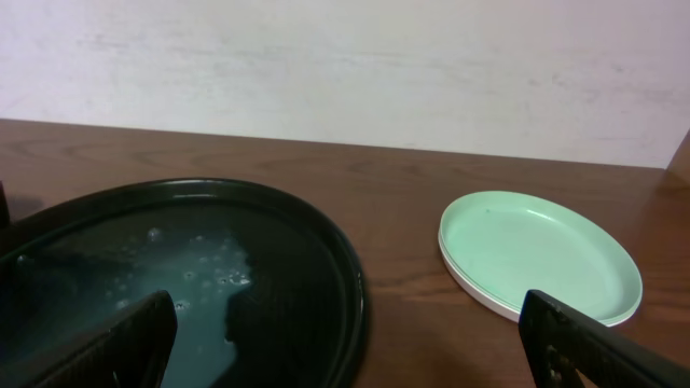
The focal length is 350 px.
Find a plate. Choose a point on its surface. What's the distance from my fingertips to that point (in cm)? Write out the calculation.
Where the fingertips would meet: pixel (341, 321), depth ≈ 9.5 cm
Plate: pixel (521, 246), depth ≈ 38.5 cm
Ahead = object depth − fingertip depth = 38.5 − 9.5 = 29.0 cm
Right of the fingertips ≈ 19.9 cm
Down from the fingertips ≈ 2.5 cm
Straight-line distance = √(ahead² + right² + down²) = √(29.0² + 19.9² + 2.5²) = 35.3 cm
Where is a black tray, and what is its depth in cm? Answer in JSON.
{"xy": [221, 241], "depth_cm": 37.1}
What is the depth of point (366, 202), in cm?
46.4
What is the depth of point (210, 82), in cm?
56.6
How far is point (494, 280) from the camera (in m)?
0.344
